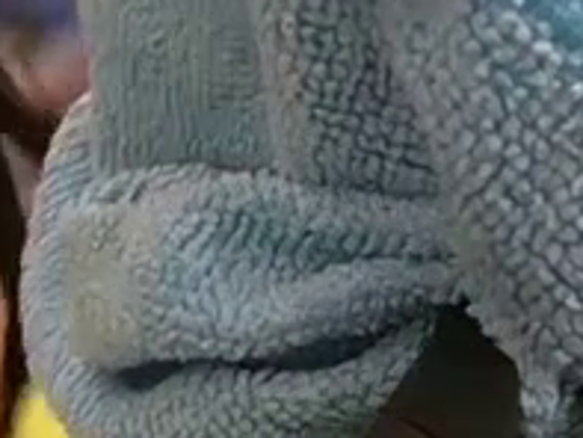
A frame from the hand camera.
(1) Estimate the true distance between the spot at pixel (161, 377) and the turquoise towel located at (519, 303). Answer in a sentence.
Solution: The 3D distance between the spot at pixel (161, 377) and the turquoise towel located at (519, 303) comes to 43 mm.
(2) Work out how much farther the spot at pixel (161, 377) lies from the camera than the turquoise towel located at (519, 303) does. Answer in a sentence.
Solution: Subtracting the depth of the turquoise towel located at (519, 303) from that of the spot at pixel (161, 377) gives 25 mm.
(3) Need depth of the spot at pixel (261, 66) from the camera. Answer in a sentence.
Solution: The z-distance from the camera to the spot at pixel (261, 66) is 98 mm.
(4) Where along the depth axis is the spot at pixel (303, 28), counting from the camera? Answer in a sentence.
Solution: The estimated depth of the spot at pixel (303, 28) from the camera is 90 mm.
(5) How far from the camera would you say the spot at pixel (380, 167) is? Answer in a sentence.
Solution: The range from the camera to the spot at pixel (380, 167) is 96 mm.
